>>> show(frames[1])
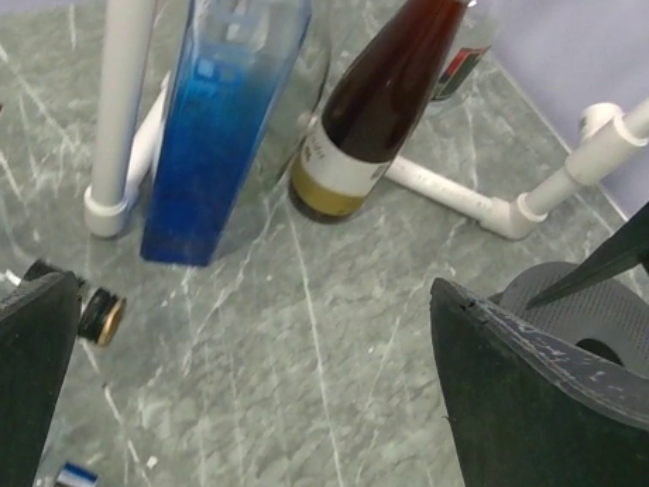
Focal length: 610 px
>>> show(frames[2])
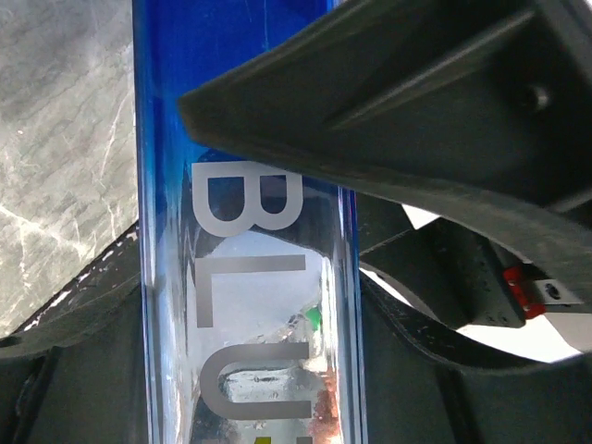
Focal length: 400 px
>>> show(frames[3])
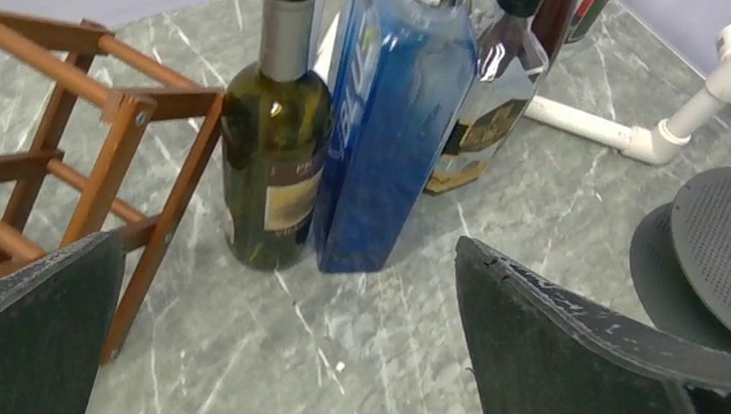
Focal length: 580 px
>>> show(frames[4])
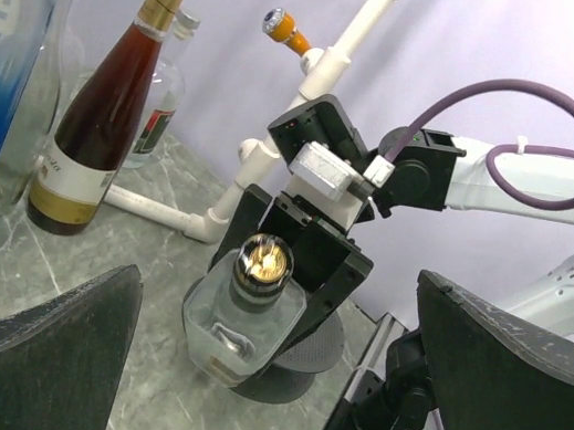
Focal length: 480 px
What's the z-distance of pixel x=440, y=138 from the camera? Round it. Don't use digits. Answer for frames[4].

forty-three centimetres

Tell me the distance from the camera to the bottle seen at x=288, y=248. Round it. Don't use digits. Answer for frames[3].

forty-seven centimetres

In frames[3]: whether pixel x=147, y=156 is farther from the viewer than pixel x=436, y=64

yes

